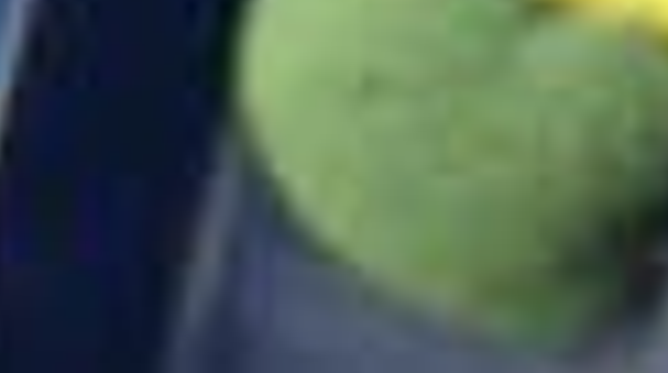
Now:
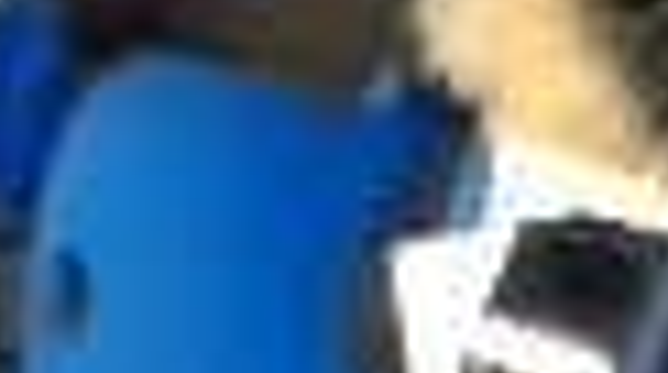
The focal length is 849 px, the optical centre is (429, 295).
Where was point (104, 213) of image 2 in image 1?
out of view
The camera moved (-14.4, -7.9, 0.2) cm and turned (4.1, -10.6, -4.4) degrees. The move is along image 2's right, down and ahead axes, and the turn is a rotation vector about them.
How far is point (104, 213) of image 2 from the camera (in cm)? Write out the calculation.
Match in image 1: out of view, so can't triangulate
Depth ≈ 77.8 cm
